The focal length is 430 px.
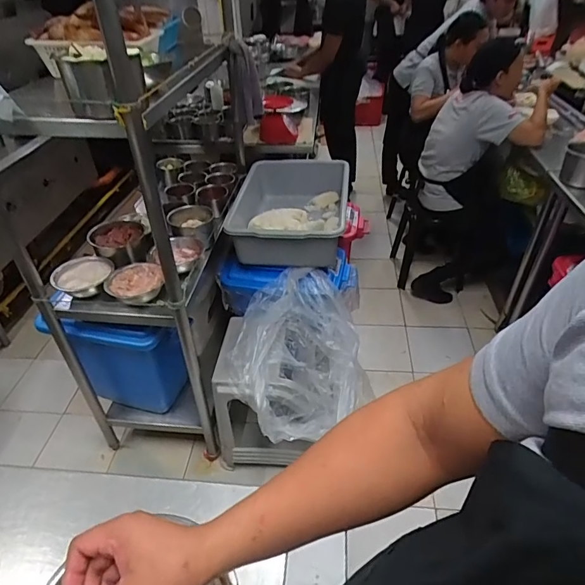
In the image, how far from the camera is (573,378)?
224 mm

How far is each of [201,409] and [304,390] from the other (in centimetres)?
36.3

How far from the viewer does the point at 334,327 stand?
1.511 metres

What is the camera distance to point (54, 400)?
2.097 metres

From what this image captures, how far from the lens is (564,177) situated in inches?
54.96

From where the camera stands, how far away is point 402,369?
1919 millimetres

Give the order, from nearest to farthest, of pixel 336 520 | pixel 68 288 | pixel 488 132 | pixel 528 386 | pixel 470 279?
pixel 528 386 → pixel 336 520 → pixel 68 288 → pixel 488 132 → pixel 470 279

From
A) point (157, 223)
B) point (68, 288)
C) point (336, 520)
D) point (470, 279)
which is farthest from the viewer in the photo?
point (470, 279)

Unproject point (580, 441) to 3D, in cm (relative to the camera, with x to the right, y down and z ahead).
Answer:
(14.2, 7.3, 21.1)

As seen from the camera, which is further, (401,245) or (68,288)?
(401,245)

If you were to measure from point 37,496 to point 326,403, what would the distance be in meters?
0.954

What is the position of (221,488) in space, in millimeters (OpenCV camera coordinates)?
(-115, 315, 691)

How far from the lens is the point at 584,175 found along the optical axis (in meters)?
1.330

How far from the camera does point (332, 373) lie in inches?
58.91

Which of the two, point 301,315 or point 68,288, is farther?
point 301,315

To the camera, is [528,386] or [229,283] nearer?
[528,386]

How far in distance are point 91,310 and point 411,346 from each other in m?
1.388

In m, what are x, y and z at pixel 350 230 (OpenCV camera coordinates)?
(0.242, -0.260, 1.794)

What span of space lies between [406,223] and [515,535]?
89.63 inches

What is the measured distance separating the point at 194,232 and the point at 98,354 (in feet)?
1.660

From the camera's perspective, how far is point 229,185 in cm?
171.0

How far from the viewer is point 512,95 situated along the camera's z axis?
1.699m

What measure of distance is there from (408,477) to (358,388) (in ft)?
3.558
